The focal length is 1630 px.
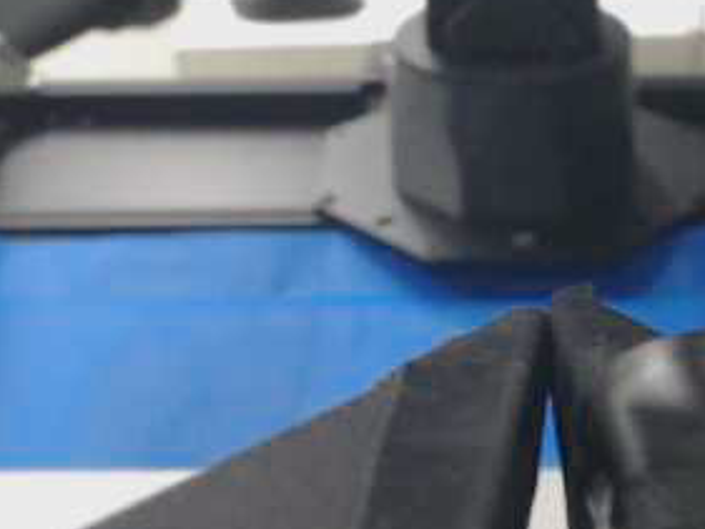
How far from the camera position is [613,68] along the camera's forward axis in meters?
0.765

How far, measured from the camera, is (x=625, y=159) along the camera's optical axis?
0.794 metres

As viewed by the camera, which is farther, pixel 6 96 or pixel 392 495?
pixel 6 96

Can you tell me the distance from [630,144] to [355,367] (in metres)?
0.199

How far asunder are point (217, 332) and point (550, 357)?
0.598 metres

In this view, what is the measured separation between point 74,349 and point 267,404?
99 mm

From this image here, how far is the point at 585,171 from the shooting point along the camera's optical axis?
0.771 metres

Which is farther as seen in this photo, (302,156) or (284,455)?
(302,156)

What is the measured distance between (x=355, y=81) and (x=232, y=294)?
0.248m

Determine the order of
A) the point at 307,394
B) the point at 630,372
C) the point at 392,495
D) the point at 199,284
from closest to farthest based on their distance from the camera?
the point at 392,495 → the point at 630,372 → the point at 307,394 → the point at 199,284

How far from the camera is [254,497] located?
9.7 cm

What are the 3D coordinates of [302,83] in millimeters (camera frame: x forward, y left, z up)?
(972, 29, 107)

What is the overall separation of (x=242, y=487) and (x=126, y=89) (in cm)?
89.4

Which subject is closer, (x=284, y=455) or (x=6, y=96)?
(x=284, y=455)

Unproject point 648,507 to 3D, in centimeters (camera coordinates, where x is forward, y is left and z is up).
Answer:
(9.4, -1.7, -1.4)

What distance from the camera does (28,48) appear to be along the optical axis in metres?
1.821

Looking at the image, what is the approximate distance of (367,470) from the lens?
10.2 cm

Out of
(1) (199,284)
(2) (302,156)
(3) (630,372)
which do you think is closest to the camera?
(3) (630,372)

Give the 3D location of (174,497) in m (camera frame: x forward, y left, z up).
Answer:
(0.097, 0.010, -0.014)

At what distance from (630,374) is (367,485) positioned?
0.030m

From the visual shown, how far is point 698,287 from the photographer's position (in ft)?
2.463

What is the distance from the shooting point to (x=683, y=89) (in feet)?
3.049

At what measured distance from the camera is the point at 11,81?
3.261 ft
